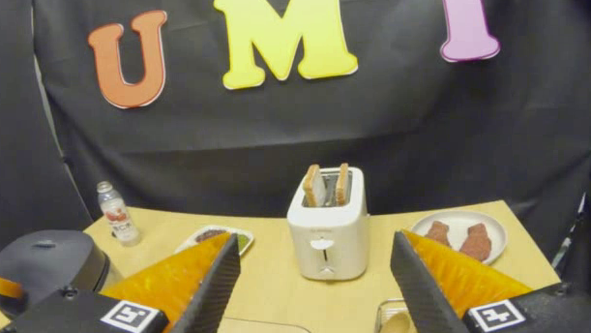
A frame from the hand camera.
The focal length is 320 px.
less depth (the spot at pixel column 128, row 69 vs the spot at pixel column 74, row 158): the spot at pixel column 128, row 69
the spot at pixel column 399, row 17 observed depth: 65.6 cm
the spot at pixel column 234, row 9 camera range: 71.8 cm
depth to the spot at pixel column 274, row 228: 73.3 cm
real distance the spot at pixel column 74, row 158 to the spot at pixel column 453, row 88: 125.9 cm
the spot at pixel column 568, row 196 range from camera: 71.4 cm
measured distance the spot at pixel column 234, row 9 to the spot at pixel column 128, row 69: 38.2 cm
